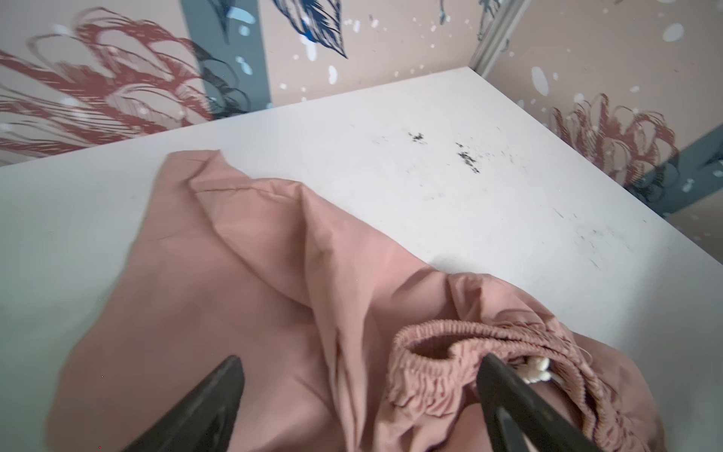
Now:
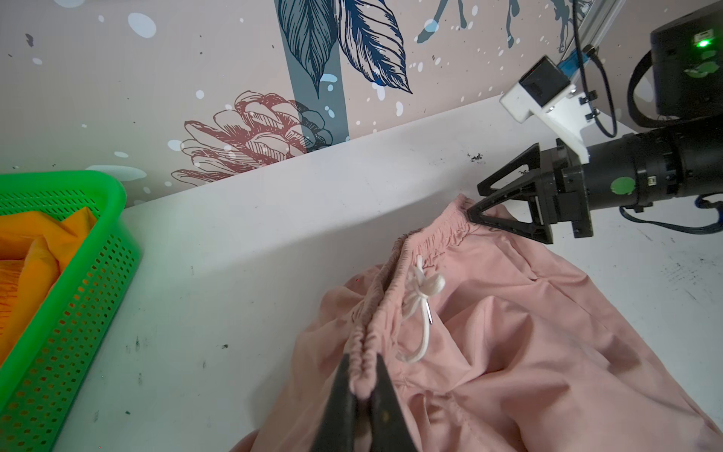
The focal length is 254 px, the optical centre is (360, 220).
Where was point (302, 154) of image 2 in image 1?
[205, 122]
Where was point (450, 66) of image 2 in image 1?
[387, 32]
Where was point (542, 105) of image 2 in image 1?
moved
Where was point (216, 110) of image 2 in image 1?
[37, 33]
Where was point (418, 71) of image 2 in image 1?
[355, 31]
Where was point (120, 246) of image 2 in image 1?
out of view
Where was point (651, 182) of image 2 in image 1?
moved
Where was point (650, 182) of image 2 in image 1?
moved
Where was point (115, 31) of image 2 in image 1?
out of view
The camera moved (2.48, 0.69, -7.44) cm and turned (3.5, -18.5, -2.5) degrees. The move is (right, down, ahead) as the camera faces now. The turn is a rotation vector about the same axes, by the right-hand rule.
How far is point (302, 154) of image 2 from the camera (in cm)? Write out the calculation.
Same point in image 1: (205, 122)
Lens distortion: small
Without the rotation = (205, 122) rotated by (-3.5, 18.5, 2.5) degrees = (307, 146)
Parallax in y = 146 - 154 = -8 px, too small to triangulate
Depth by eye ≈ 48.2 cm
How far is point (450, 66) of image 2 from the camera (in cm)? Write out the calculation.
Same point in image 1: (387, 32)
Lens distortion: small, but non-square pixels can throw off triangulation
Depth by eye ≈ 49.8 cm
